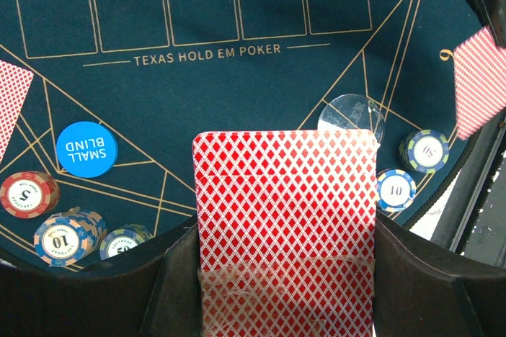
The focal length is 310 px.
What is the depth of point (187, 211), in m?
0.29
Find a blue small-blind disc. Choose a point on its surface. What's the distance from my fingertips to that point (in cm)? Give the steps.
Where the fingertips would meet: at (292, 206), depth: about 14.9 cm
Blue small-blind disc: at (86, 144), depth: about 27.2 cm
Ahead = object depth - fingertip depth = 27.2 - 14.9 = 12.3 cm
Right of the fingertips: about -18.5 cm
Down from the fingertips: about -3.9 cm
Distance = sqrt(ahead^2 + right^2 + down^2) = sqrt(12.3^2 + (-18.5)^2 + (-3.9)^2) = 22.6 cm
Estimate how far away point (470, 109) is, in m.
0.24
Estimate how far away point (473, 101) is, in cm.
23.6
